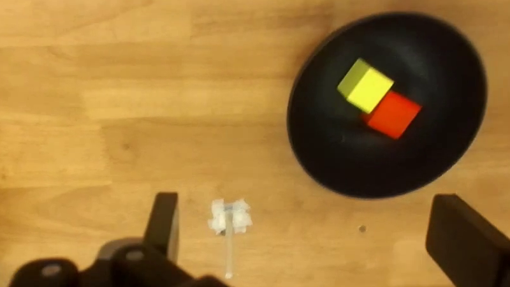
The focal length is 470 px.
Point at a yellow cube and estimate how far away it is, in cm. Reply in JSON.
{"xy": [368, 88], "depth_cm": 42.8}
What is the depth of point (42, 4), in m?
0.434
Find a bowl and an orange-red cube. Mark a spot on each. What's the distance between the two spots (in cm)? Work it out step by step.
Bowl: at (346, 159), depth ≈ 47.2 cm
Orange-red cube: at (394, 115), depth ≈ 43.9 cm
Difference across the image ≈ 5.5 cm
Depth difference = 47.2 − 43.9 = 3.3 cm
Straight-line distance = √(difference across the image² + depth difference²) = √(5.5² + 3.3²) = 6.4 cm
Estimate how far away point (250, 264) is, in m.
0.564
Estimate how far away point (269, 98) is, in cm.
47.1
